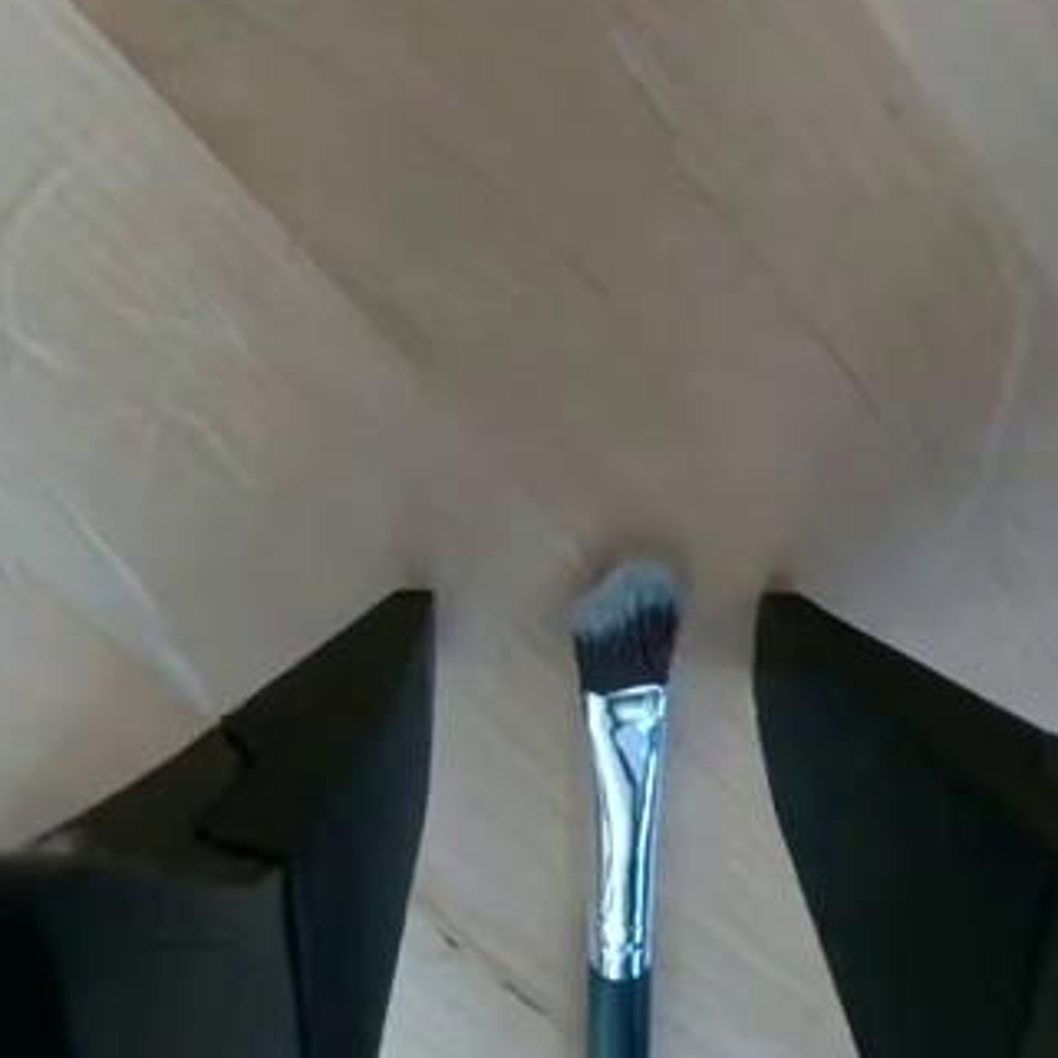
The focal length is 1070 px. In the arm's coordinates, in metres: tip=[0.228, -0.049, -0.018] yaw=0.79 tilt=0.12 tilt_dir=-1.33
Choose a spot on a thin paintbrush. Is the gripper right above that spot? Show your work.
Thin paintbrush: pixel (617, 779)
Spot straight below the gripper: (609, 638)
Error right in the image ≈ 0.001 m
Error up in the image ≈ -0.017 m
Image right, in the arm's axes = (cos(yaw), sin(yaw)) = (cos(0.79), sin(0.79)) = (0.704, 0.710)
Image up, in the arm's axes = (-sin(yaw), cos(yaw)) = (-0.710, 0.704)
Move = error right · image right + error up · image up = 0.001 · (0.704, 0.710) + (-0.017) · (-0.710, 0.704) = (0.013, -0.011) m
Goal = tip + move = (0.228, -0.049) + (0.013, -0.011) = (0.241, -0.060) m
Length of the move = √(0.013² + (-0.011)²) = 0.017 m
Lined up (within 0.02 m)? 0.017 < 0.02, so yes
